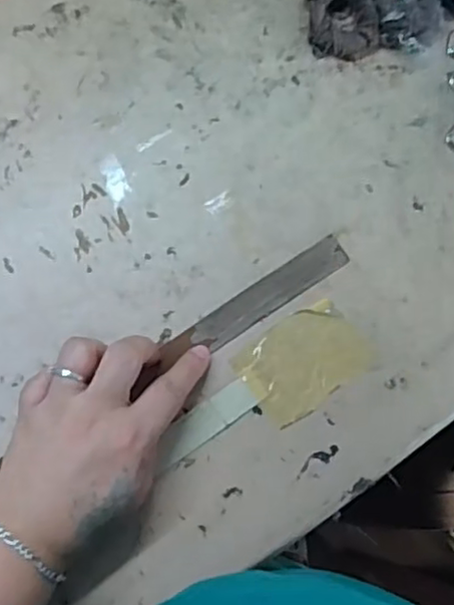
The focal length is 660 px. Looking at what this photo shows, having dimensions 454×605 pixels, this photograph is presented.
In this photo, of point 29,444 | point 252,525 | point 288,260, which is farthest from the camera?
point 288,260

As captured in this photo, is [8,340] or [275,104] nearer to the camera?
[8,340]

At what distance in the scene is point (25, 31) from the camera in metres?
0.42

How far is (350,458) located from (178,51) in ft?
0.90

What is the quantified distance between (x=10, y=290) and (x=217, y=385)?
13.5cm

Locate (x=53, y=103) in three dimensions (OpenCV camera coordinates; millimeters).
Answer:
(-109, -124, 412)

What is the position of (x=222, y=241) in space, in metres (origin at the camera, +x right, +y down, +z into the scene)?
(-0.003, -0.036, 0.400)

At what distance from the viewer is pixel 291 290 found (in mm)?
393

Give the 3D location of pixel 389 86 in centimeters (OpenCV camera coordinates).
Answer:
(10.3, -13.7, 43.3)

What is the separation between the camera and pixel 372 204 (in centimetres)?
41.2

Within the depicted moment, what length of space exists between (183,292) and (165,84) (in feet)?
0.45

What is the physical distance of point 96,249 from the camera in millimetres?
393

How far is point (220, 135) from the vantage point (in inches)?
16.34

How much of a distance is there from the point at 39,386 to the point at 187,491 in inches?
3.97

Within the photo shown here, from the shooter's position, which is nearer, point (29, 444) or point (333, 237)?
point (29, 444)

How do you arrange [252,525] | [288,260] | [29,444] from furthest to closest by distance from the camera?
[288,260] > [252,525] > [29,444]

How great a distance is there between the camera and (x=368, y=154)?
0.42 metres

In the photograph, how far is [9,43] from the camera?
420mm

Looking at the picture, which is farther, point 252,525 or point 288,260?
point 288,260

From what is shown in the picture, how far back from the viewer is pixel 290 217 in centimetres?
40.5

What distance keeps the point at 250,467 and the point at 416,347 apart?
0.393 feet

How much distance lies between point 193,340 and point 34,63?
0.672 feet

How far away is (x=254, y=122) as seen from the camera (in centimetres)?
42.0
